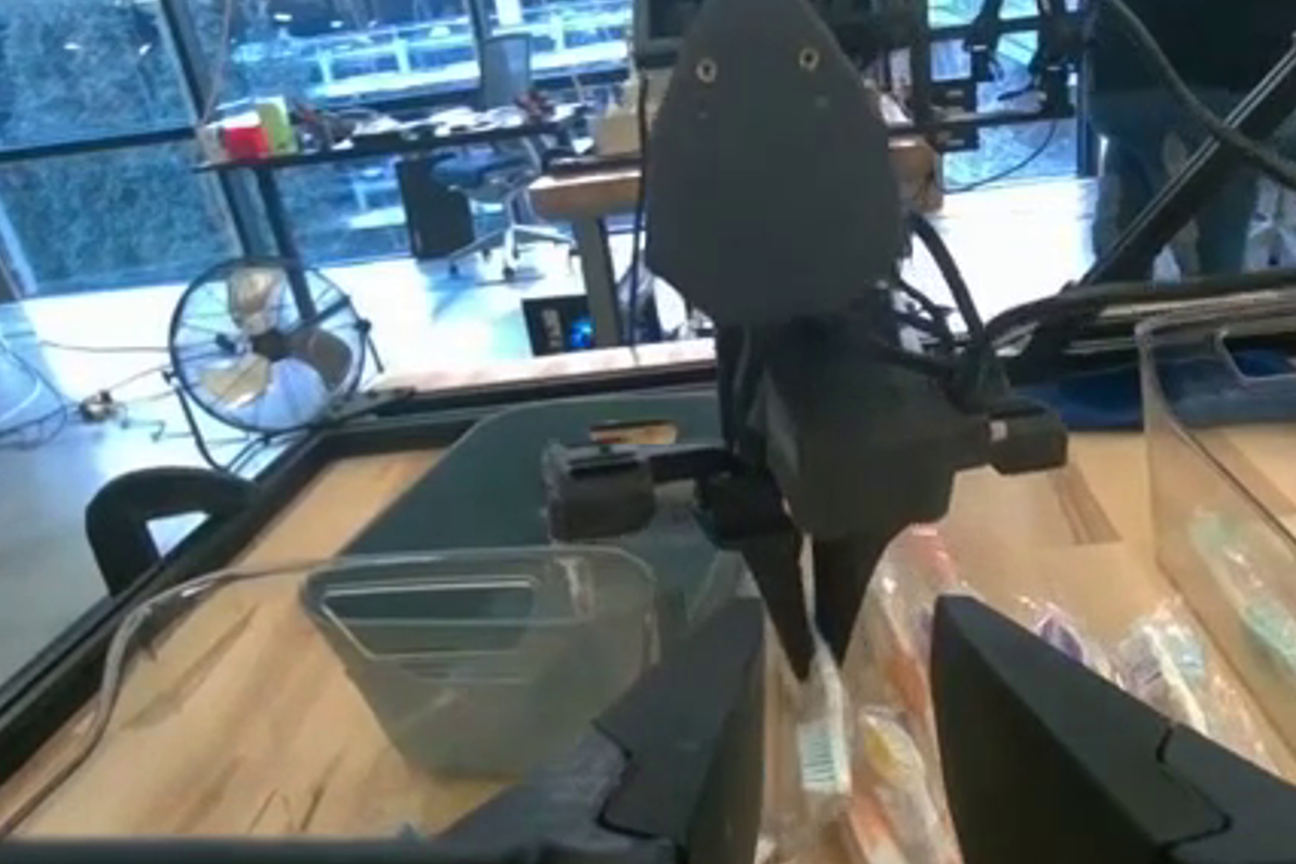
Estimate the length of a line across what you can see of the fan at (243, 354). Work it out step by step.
True span ≈ 60.7 cm
Opposite edges: (175, 381), (354, 312)
Apparent span = √((354 - 175)² + (381 - 312)²) = 192 px
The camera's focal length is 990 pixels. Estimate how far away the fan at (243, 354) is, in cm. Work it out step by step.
Depth = focal length × true span / apparent span = 990 × 60.7 / 192 = 313.0 cm
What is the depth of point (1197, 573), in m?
0.421
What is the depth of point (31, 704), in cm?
43.1
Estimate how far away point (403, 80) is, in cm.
391.2
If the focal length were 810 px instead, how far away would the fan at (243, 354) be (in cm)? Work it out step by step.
Depth = focal length × true span / apparent span = 810 × 60.7 / 192 = 256.1 cm
